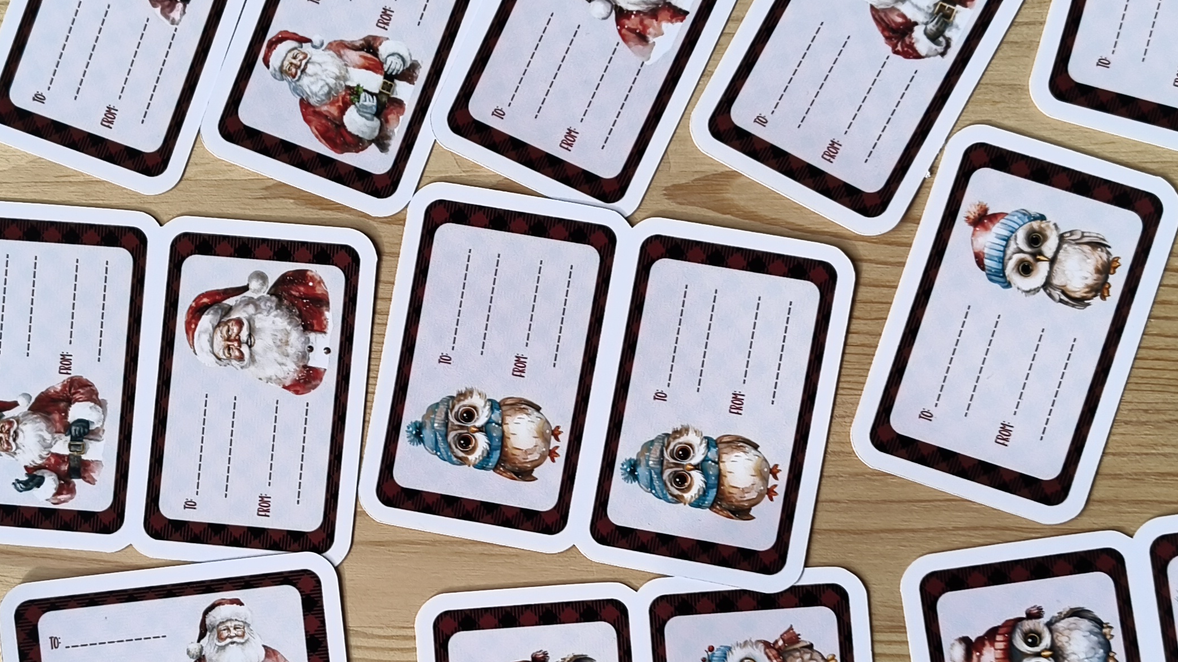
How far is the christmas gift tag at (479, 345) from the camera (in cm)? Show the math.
Endpoints: (523, 195), (460, 535)
True size ≈ 7.5 cm
Size in the image = √((523 − 460)² + (535 − 195)²) = 346 px
Focal length ≈ 1600 px
Depth = focal length × true size ÷ size in the image = 1600 × 7.5 ÷ 346 = 34.7 cm
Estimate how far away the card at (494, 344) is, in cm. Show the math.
Endpoints: (522, 195), (462, 536)
True size ≈ 7.5 cm
Size in the image = √((522 − 462)² + (536 − 195)²) = 346 px
Depth = focal length × true size ÷ size in the image = 1600 × 7.5 ÷ 346 = 34.7 cm
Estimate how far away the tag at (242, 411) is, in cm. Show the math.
Endpoints: (268, 222), (239, 555)
True size ≈ 7.4 cm
Size in the image = √((268 − 239)² + (555 − 222)²) = 334 px
Depth = focal length × true size ÷ size in the image = 1600 × 7.4 ÷ 334 = 35.4 cm
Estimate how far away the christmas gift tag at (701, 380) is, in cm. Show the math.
Endpoints: (744, 229), (681, 574)
True size ≈ 7.5 cm
Size in the image = √((744 − 681)² + (574 − 229)²) = 351 px
Depth = focal length × true size ÷ size in the image = 1600 × 7.5 ÷ 351 = 34.2 cm
